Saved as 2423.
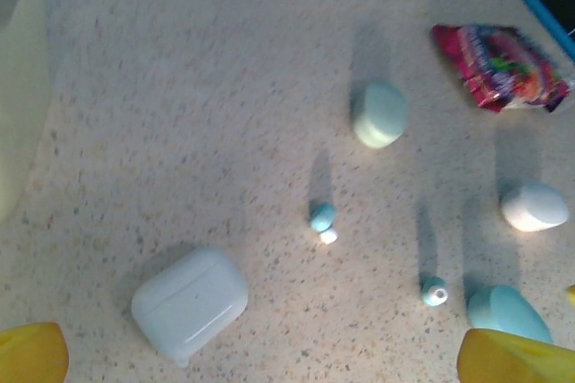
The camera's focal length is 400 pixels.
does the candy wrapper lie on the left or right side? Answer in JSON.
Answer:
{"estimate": "right"}
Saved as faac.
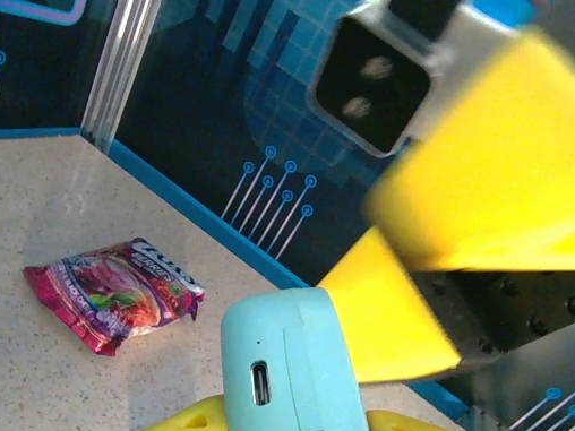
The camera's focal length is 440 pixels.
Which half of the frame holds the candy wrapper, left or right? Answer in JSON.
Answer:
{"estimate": "left"}
